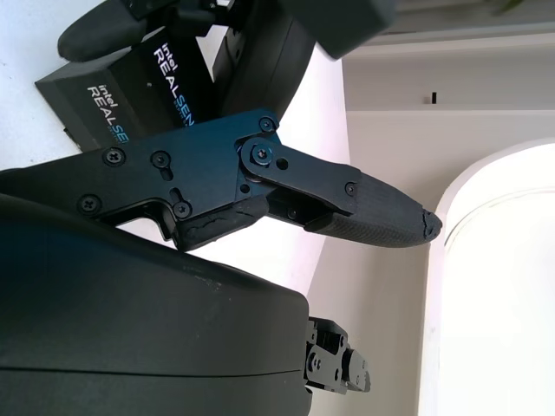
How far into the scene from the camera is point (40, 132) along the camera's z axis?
0.175 m

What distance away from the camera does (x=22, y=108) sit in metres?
0.166

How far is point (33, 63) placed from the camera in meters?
0.168

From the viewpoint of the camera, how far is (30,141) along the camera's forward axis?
171mm

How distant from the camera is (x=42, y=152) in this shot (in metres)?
0.177
